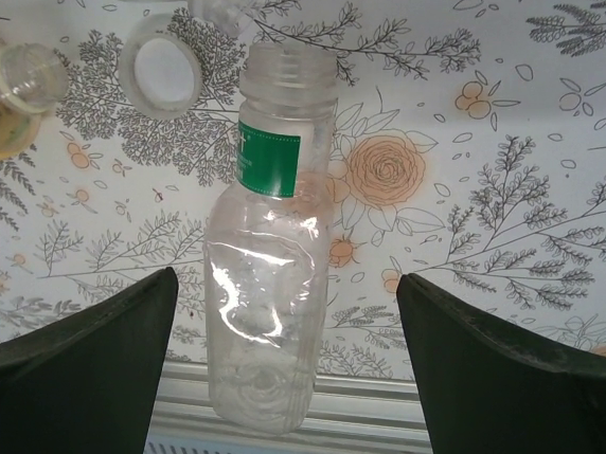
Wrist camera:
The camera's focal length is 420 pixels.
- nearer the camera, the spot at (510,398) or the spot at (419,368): the spot at (510,398)
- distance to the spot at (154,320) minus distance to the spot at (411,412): -17.2 cm
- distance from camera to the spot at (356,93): 19.9 cm
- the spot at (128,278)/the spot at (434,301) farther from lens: the spot at (128,278)
